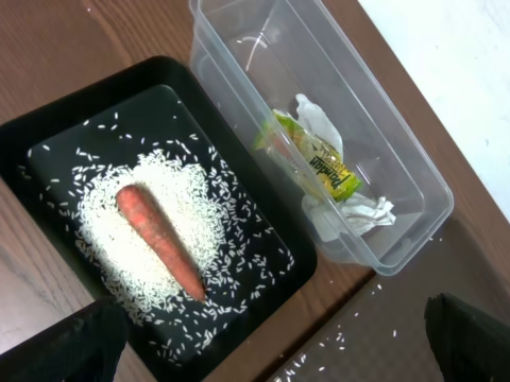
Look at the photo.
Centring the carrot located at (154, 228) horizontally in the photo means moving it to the right.
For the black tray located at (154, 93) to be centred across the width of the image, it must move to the right.
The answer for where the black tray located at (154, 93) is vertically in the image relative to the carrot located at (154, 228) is up.
